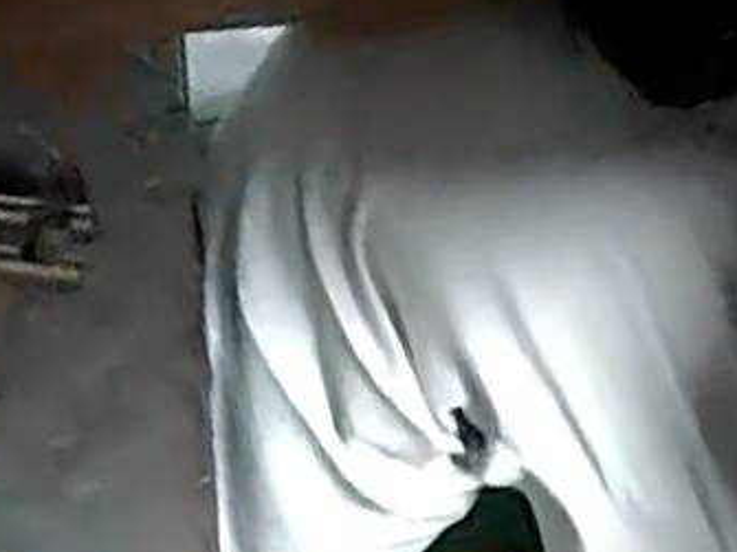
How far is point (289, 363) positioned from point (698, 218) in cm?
14.5

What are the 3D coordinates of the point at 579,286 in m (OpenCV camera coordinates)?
(0.061, 0.003, 0.427)

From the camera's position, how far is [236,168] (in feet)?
1.476

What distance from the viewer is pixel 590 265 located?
0.425m

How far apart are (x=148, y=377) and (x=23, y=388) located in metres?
0.041

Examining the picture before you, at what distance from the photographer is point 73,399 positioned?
0.476 meters

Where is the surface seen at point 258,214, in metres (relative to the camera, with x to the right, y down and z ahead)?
(-0.034, -0.019, 0.459)

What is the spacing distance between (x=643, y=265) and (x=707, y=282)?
0.022 meters

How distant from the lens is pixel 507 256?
0.420m

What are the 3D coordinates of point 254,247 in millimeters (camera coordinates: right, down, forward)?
(-36, -9, 466)

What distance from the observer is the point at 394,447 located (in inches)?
19.64

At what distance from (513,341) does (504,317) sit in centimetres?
1.0

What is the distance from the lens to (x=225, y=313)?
1.601ft

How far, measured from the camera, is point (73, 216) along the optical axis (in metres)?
0.447

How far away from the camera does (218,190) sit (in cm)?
45.6

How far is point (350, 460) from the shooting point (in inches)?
20.22

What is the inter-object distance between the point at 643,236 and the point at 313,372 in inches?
4.98
